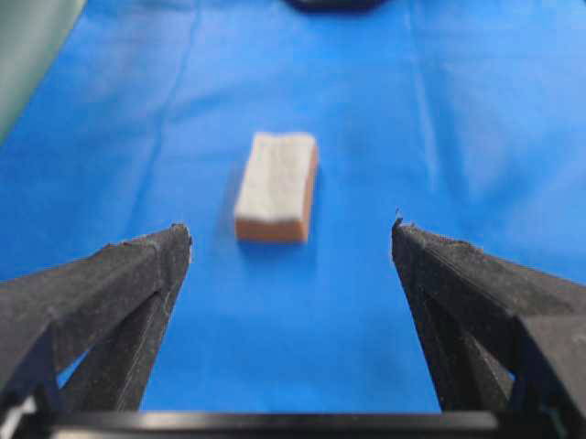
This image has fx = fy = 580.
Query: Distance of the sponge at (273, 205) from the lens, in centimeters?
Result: roughly 46 centimeters
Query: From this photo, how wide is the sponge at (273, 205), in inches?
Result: roughly 2 inches
